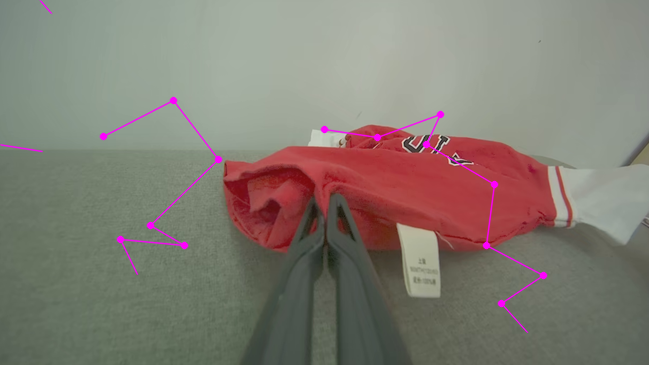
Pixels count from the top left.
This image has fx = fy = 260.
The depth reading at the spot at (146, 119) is 0.36 metres.
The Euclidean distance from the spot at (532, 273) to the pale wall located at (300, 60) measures 0.37 metres.
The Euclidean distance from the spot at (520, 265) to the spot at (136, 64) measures 0.45 metres.
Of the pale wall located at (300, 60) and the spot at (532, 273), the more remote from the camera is the pale wall located at (300, 60).
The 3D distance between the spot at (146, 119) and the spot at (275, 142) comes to 0.19 metres.
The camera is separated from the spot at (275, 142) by 0.45 metres.
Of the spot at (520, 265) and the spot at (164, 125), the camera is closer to the spot at (520, 265).
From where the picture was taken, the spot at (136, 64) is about 0.32 metres away.
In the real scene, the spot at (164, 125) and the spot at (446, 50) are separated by 0.49 metres, point to point.
